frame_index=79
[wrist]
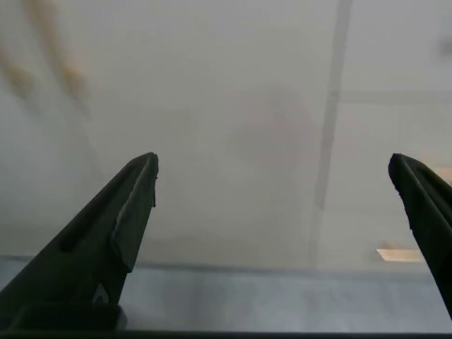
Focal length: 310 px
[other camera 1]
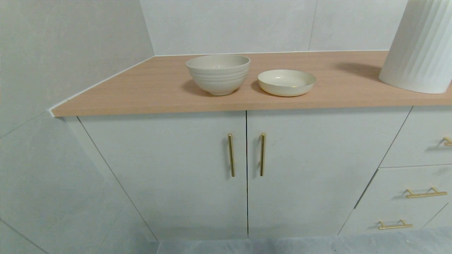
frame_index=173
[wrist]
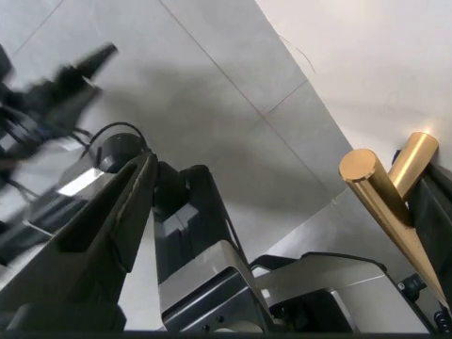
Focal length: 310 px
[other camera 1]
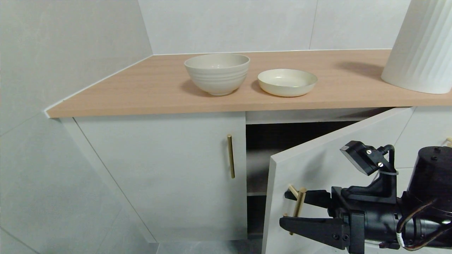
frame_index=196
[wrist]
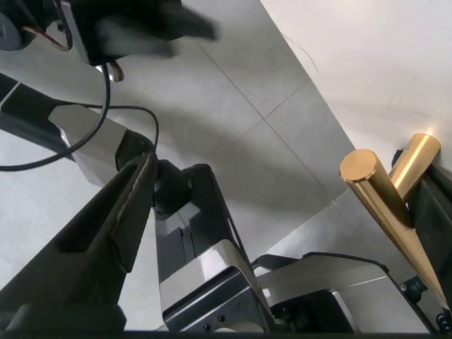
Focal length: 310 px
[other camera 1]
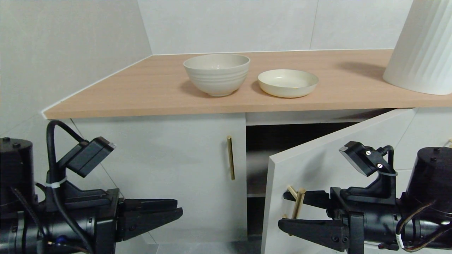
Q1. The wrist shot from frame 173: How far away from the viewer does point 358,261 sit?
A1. 68.9 centimeters

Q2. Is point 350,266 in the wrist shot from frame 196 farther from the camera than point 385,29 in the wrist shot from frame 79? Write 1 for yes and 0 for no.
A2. 1

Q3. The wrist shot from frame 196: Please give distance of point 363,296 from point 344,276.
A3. 5.8 centimeters

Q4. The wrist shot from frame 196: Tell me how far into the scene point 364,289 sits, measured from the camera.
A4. 66.0 centimeters

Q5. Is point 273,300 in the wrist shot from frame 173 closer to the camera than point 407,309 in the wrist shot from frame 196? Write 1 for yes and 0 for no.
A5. 0

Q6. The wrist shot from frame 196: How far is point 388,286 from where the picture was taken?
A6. 63.7 centimeters

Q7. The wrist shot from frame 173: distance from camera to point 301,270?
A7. 75.3 centimeters

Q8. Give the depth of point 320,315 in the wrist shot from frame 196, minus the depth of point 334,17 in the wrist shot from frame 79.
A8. 37.6 centimeters

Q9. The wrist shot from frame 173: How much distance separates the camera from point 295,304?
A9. 71.9 centimeters

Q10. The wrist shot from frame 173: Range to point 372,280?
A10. 65.6 centimeters

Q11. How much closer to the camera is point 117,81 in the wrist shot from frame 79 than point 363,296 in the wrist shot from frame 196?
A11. 25.0 centimeters

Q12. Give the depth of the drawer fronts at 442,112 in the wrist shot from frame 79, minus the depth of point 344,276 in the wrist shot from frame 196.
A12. -33.0 centimeters

